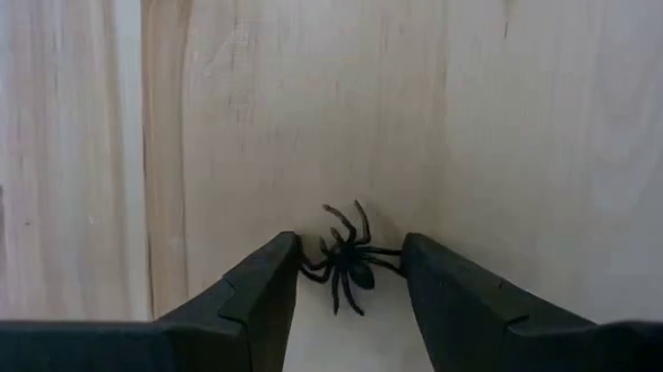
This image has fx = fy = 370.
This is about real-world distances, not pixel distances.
the spot at pixel [602, 112] distance from the spot at pixel [515, 214]: 1.4 inches.
the spot at pixel [478, 354] distance from the spot at pixel [113, 52]: 4.5 inches.
the spot at pixel [225, 37] distance from the spot at pixel [0, 256]: 3.5 inches.
the spot at pixel [225, 37] depth (from camera): 3.9 inches.
the spot at pixel [478, 354] distance from lens: 2.7 inches.
the spot at pixel [0, 256] z distance from camera: 4.0 inches.
depth to the spot at pixel [138, 92]: 3.9 inches.
the spot at pixel [113, 52] depth from viewpoint: 3.8 inches.
